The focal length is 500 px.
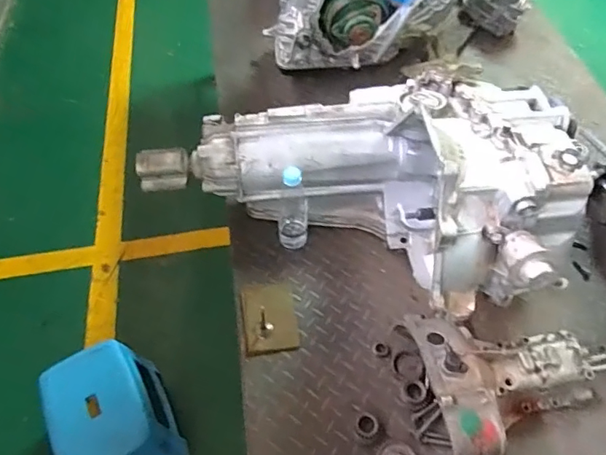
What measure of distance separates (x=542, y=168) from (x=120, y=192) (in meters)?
1.68

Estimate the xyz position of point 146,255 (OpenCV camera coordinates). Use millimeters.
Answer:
(-587, 103, 1866)

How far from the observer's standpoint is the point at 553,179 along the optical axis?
2.488ft

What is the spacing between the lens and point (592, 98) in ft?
4.40

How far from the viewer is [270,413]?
905 mm

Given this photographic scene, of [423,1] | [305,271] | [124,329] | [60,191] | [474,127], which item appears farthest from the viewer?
[60,191]

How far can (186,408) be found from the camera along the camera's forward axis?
1.61 m

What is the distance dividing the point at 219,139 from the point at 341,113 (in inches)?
10.09

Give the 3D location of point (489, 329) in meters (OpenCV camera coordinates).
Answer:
(0.370, 0.201, 1.017)

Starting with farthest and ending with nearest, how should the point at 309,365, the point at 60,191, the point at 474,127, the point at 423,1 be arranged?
the point at 60,191
the point at 423,1
the point at 309,365
the point at 474,127

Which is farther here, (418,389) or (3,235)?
(3,235)

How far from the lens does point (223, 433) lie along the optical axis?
156.5cm

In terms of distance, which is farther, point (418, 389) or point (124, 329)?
point (124, 329)

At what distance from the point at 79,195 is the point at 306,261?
4.269ft

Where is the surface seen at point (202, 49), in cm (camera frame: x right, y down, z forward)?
(-46.5, -82.7, 228.3)

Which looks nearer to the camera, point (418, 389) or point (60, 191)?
point (418, 389)

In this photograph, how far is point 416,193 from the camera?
1.05 metres

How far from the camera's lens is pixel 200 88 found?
2034 millimetres

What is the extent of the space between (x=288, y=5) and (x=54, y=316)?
47.00 inches

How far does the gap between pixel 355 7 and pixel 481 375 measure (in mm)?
895

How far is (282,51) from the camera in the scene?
52.55 inches

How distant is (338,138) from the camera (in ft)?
3.34

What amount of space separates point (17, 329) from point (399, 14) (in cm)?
143.8
